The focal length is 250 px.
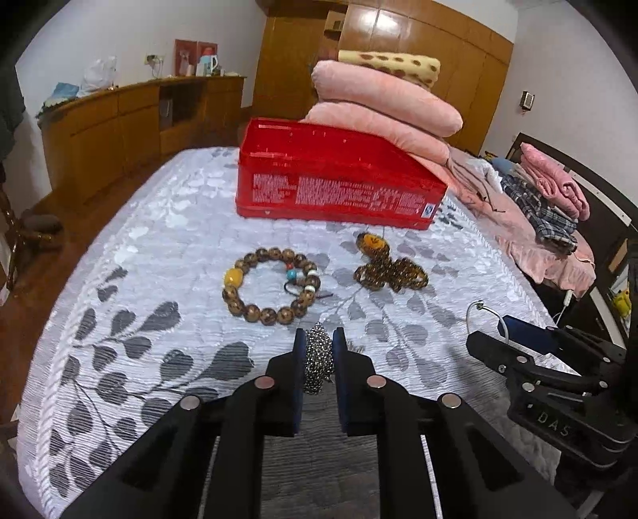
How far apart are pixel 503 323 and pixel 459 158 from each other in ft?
3.666

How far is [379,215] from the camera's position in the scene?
0.895 feet

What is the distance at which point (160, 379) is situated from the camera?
11.1 cm

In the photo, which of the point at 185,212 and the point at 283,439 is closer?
the point at 283,439

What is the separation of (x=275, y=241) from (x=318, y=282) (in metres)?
0.067

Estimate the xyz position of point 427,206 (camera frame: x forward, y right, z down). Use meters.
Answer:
(0.274, 0.134, -0.081)

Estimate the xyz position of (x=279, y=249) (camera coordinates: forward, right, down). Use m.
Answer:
(0.204, -0.033, -0.019)

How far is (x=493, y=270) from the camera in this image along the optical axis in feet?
0.900

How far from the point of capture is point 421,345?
16.9 centimetres

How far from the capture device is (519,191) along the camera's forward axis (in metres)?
0.890

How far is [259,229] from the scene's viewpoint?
0.233 m

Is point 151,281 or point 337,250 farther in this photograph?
point 337,250

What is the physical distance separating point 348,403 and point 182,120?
235.8 centimetres

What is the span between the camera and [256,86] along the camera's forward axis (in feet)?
9.815

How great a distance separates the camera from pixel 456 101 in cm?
230.2

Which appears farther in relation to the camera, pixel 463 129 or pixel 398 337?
pixel 463 129

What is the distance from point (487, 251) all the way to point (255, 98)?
415.1 cm

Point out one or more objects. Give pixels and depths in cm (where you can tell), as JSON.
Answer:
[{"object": "wooden bead bracelet", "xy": [275, 315]}, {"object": "bunched silver chain", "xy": [318, 359]}, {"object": "wooden sideboard", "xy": [120, 120]}, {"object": "open red tin box", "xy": [339, 192], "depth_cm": 24.2}, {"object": "grey leaf-patterned cover", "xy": [160, 240], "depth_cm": 19.3}]
